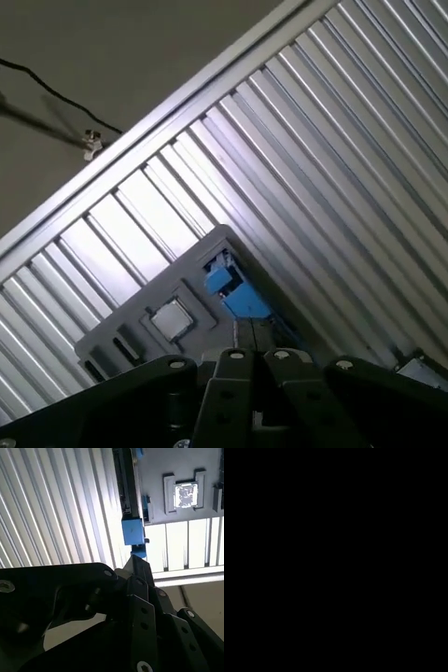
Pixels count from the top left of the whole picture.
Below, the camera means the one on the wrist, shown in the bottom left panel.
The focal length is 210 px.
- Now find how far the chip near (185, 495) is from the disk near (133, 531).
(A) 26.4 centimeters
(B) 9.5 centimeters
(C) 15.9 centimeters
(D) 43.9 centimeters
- C
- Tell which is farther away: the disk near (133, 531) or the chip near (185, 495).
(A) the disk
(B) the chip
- B
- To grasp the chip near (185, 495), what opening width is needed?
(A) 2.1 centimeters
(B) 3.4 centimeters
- B
